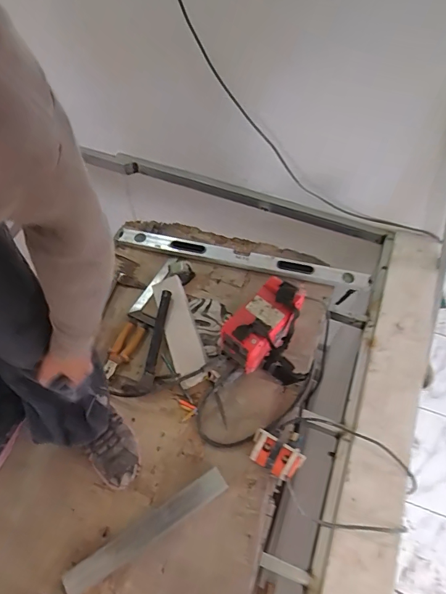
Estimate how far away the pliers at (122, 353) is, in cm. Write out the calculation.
Edges: (140, 324), (107, 379)
Physical size parallel to the image plane ≈ 16.5 cm
Apparent size = sqrt((140 - 107)^2 + (379 - 324)^2) = 64 px
Focal length ≈ 400 px
Distance = focal length * physical size / apparent size = 400 * 16.5 / 64 = 103.1 cm
